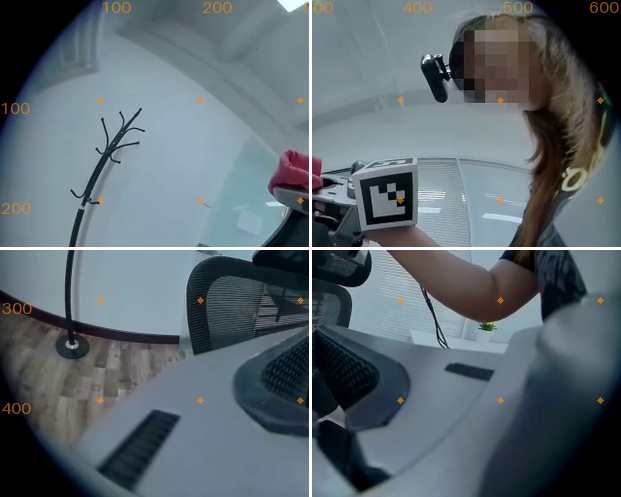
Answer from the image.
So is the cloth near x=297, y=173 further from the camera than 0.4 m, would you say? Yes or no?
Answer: No.
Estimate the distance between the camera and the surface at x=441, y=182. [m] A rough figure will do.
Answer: Approx. 1.01 m.
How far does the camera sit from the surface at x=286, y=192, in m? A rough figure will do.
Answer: Approx. 0.19 m.
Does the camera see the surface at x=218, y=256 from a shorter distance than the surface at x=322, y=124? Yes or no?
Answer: Yes.
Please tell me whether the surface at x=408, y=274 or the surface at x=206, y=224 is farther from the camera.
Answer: The surface at x=206, y=224.
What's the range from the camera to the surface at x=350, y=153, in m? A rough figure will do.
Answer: Approx. 1.63 m.
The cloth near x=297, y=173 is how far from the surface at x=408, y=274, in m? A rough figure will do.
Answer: Approx. 1.18 m.
